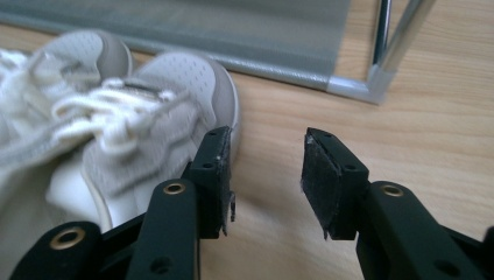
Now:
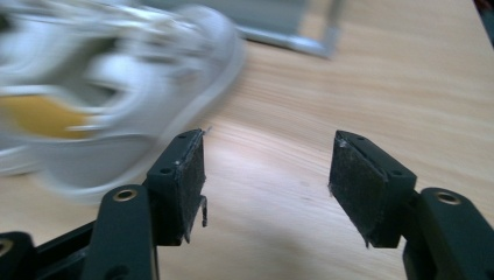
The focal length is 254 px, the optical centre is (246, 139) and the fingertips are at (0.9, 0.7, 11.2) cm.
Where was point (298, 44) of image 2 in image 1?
[337, 87]
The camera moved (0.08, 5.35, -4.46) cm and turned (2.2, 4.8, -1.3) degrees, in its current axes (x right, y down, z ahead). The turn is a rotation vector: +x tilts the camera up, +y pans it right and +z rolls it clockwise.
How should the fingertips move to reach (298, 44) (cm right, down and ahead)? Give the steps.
In image 1: (337, 87)
Lens distortion: small
Corrected for the turn = (337, 87) rotated by (-2.2, -4.8, 1.3) degrees = (314, 100)
Shift in y = 100 - 44 = 56 px
Pixels from centre = 100 - 139 = -39 px
Depth = (focal length * move down - pixels from centre * move ahead) / shift = (254 * 5.35 - (-39) * (-4.46)) / 56 = (1358.9 - 173.94) / 56 = 1184.96 / 56 = 21.2 cm
Right of the camera = (x - centre x) * depth / focal length = (298 - 246) * 21.2 / 254 = 4.3 cm
Down from the camera = (y - centre y) * depth / focal length = (44 - 139) * 21.2 / 254 = -7.9 cm
Offset = (right, down, depth) - fingertips = (4.3, -7.9, 21.2) - (0.9, 0.7, 11.2) = (3.4, -8.6, 10.0) cm
Between the fingers? no
